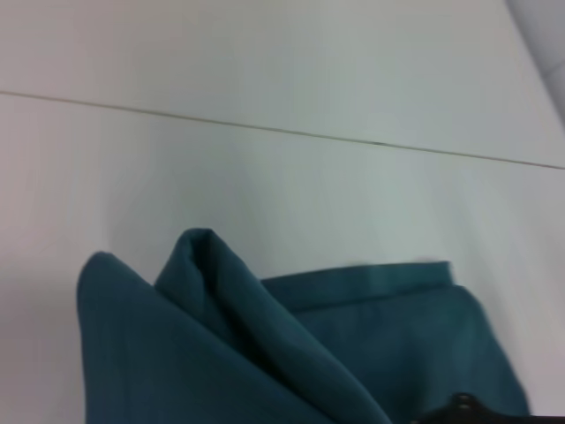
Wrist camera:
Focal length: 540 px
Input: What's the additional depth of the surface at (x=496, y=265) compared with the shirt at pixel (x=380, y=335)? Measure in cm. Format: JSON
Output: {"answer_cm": 14.7}
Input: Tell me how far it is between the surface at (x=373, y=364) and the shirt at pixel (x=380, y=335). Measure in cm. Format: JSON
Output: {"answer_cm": 2.7}
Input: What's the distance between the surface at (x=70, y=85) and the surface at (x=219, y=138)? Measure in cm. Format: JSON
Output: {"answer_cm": 12.1}
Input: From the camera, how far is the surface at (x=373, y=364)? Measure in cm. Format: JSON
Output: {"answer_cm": 43.5}
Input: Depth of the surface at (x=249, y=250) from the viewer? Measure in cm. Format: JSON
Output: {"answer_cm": 41.8}
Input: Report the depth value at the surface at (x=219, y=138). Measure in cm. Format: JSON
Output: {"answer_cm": 45.2}
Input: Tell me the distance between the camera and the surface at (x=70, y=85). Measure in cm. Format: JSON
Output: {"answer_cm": 39.4}
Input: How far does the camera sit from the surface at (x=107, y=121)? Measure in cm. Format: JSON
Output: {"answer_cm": 39.8}
